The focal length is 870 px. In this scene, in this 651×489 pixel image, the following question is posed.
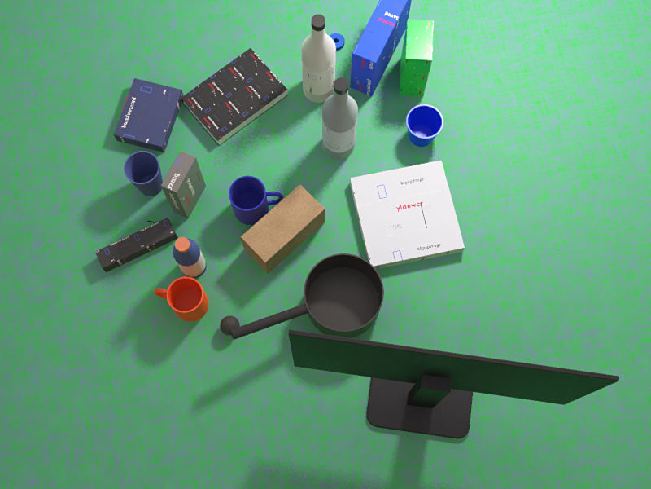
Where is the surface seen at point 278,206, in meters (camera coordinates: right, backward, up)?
(-0.102, -1.901, 0.083)

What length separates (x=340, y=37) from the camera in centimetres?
211.2

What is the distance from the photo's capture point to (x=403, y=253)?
6.348ft

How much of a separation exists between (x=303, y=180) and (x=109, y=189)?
44.7cm

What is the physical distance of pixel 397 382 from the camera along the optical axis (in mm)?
1873

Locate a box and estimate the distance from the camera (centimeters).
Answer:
[406,214], 196.2 centimeters

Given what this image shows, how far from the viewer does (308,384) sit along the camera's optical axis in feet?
6.17

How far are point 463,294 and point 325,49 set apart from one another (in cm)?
61.6

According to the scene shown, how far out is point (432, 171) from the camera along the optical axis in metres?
1.99

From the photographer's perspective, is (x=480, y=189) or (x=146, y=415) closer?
(x=146, y=415)

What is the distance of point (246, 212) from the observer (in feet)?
6.24

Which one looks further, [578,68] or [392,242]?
[578,68]

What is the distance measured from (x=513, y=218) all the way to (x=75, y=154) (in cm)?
102.6

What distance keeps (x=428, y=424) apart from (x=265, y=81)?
871 mm

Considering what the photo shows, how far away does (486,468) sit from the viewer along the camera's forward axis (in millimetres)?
1832

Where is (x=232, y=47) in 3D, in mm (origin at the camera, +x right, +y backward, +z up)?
(-226, -2117, 477)

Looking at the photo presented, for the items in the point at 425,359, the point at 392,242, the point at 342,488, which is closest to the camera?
the point at 425,359

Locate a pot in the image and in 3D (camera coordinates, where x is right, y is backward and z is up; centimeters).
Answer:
(333, 298), at (1.7, -193.2, -12.0)

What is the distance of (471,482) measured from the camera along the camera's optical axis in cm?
182.3
